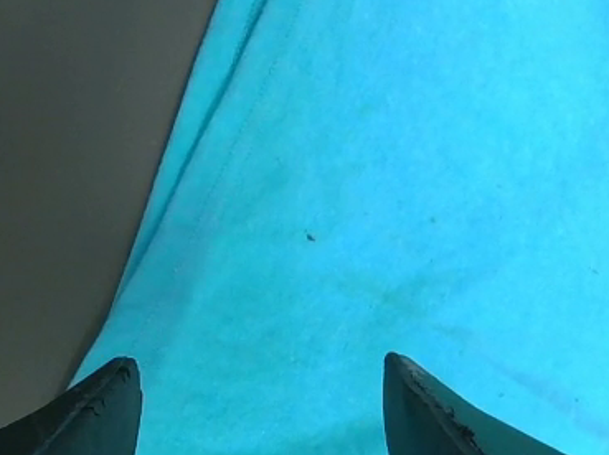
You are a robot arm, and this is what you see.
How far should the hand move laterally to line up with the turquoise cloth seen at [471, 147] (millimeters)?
80 millimeters to the right to line up with the turquoise cloth seen at [471, 147].

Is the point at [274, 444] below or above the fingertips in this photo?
In the photo, the point at [274, 444] is below the fingertips.

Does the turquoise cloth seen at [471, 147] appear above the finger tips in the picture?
Yes.

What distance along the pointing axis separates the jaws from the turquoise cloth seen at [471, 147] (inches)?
I'd say 4.7 inches.

